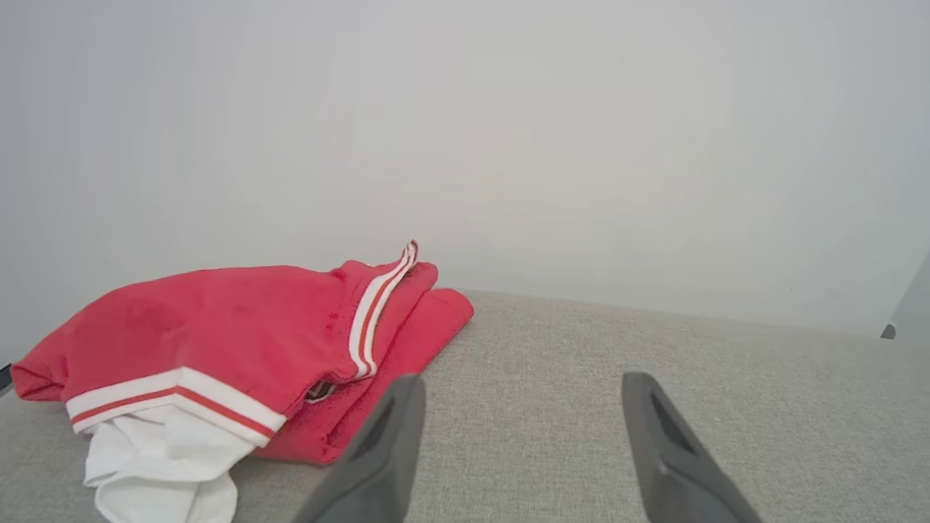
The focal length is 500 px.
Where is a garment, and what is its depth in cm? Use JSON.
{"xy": [217, 349], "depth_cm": 23.7}
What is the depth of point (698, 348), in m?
0.40
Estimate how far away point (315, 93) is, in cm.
59.4
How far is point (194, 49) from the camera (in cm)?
56.4
